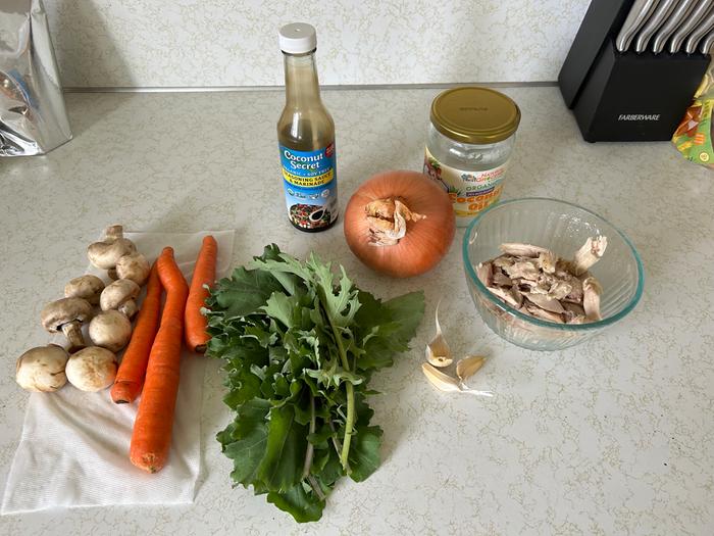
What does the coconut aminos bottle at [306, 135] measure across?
50mm
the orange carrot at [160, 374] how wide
26mm
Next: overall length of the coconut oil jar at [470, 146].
129mm
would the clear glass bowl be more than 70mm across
yep
